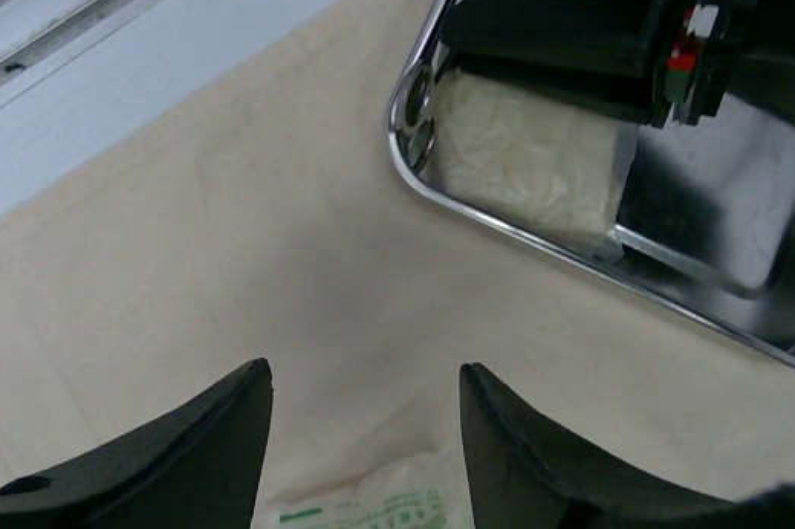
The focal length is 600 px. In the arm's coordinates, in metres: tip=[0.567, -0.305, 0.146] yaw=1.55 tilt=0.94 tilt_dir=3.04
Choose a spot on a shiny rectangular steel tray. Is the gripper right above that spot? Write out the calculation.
Shiny rectangular steel tray: pixel (748, 217)
Spot straight below the gripper: (347, 355)
Offset right in the picture: about 0.195 m
Offset up in the picture: about 0.068 m
Picture right, in the arm's axes = (cos(yaw), sin(yaw)) = (cos(1.55), sin(1.55)) = (0.021, 1.000)
Picture up, in the arm's axes = (-sin(yaw), cos(yaw)) = (-1.000, 0.021)
Move = offset right * picture right + offset up * picture up = 0.195 * (0.021, 1.000) + 0.068 * (-1.000, 0.021) = (-0.064, 0.196) m
Target = tip + move = (0.567, -0.305) + (-0.064, 0.196) = (0.503, -0.109) m
Length of the move = sqrt((-0.064)^2 + 0.196^2) = 0.206 m
Lined up (within 0.02 m)? 0.206 >= 0.02, so no
